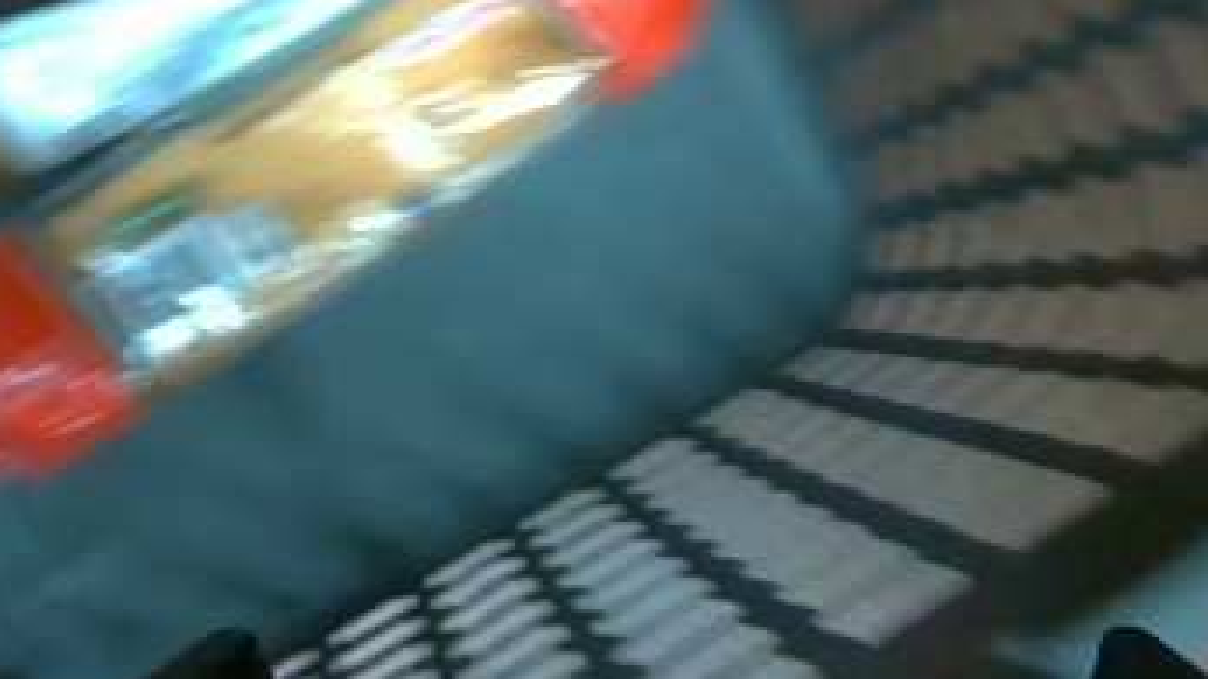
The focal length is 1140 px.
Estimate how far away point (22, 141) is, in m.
0.345
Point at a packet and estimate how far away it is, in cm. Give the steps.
Position in the image: (159, 264)
Endpoints: (238, 103), (351, 275)
Apparent size = sqrt((351 - 238)^2 + (275 - 103)^2) = 206 px
Physical size: about 6.6 cm
Distance = focal length * physical size / apparent size = 1140 * 6.6 / 206 = 36.5 cm
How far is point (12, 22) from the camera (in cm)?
34.1
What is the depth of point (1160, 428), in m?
0.255
